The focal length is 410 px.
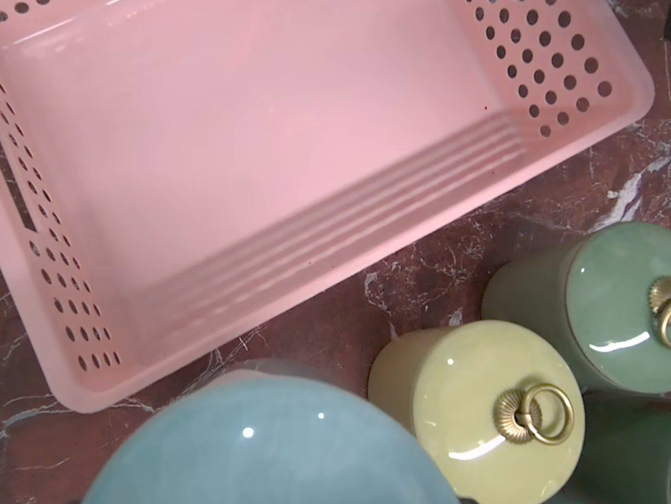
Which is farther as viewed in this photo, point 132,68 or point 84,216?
point 132,68

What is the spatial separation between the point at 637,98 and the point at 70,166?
33.8 centimetres

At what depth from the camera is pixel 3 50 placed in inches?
10.23

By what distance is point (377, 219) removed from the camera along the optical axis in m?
0.30

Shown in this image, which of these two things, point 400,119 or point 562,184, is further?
point 562,184

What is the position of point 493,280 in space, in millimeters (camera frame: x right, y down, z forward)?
(104, 20, 302)

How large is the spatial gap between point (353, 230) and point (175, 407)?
0.751 feet

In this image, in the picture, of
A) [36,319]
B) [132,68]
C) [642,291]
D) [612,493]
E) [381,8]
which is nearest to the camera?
[36,319]

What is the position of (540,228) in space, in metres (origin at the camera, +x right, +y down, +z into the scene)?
(0.143, -0.014, 0.328)

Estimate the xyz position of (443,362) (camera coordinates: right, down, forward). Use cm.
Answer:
(4.9, 4.9, 20.3)

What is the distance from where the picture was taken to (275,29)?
0.31 metres

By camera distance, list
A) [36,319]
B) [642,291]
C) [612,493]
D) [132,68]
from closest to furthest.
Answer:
[36,319]
[642,291]
[612,493]
[132,68]

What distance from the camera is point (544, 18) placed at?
0.931ft

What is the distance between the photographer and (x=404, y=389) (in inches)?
8.37

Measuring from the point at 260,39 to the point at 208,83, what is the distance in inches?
1.96

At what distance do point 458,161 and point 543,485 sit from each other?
0.20m

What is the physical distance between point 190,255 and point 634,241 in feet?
0.81

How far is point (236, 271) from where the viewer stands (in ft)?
0.89

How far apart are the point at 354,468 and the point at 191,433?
3.0 centimetres

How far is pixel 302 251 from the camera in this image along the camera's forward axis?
0.933 ft

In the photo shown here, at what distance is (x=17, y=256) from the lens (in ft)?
0.56

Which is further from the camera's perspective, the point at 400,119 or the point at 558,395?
the point at 400,119

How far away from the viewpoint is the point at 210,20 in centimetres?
30.0
